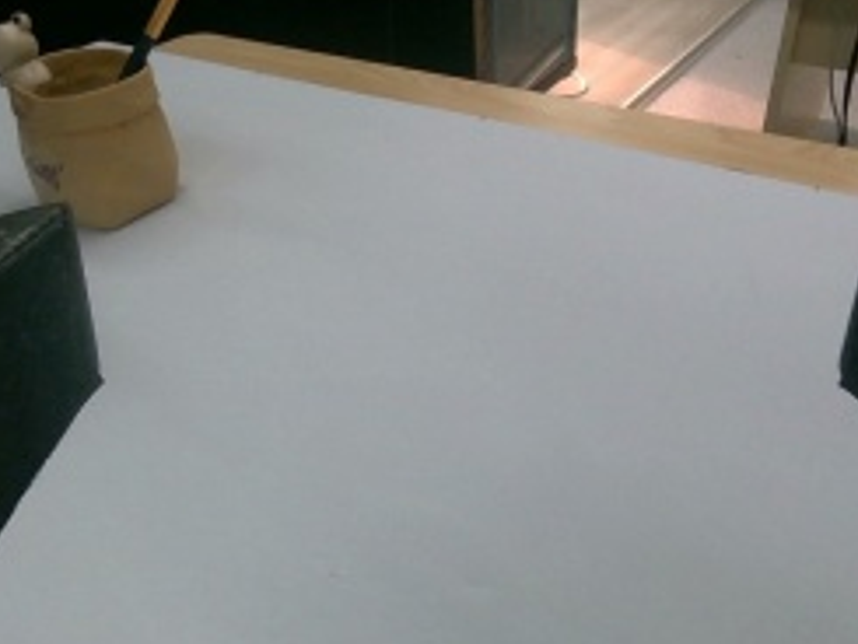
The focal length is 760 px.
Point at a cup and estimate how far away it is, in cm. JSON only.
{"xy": [99, 152], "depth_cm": 38.0}
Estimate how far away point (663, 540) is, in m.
0.23
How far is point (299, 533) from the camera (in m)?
0.24
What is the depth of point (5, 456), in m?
0.07
